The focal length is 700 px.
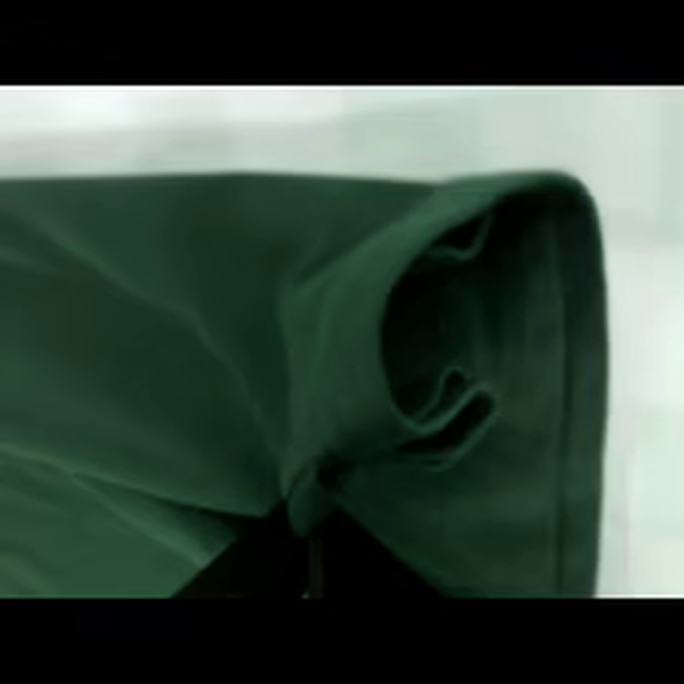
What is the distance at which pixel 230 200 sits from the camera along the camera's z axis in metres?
0.220

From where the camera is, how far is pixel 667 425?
177 mm

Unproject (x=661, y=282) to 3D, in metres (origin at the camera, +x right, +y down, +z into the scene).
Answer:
(0.085, -0.023, 0.164)

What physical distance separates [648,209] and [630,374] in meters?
0.042

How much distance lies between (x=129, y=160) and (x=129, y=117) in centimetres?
1.5

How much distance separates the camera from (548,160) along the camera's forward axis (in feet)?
0.548

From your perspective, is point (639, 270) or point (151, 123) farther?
point (151, 123)

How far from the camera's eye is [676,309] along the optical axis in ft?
0.540

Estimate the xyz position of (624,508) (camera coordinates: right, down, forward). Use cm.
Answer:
(9.0, 3.5, 19.3)

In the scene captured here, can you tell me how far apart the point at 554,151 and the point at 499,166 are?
0.014m

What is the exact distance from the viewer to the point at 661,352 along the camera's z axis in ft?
0.560

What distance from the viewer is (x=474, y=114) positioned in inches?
6.79

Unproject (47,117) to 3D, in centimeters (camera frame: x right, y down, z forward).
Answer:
(-9.3, -9.8, 26.1)

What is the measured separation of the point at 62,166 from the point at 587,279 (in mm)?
194

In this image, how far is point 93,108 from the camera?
24.6 centimetres

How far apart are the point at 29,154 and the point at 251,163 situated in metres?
0.111

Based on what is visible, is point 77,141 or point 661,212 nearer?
point 661,212

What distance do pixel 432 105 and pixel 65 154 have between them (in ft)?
0.492

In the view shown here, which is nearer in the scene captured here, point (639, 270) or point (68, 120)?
point (639, 270)

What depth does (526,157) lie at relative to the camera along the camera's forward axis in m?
0.169

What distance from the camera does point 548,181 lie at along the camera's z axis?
0.169m
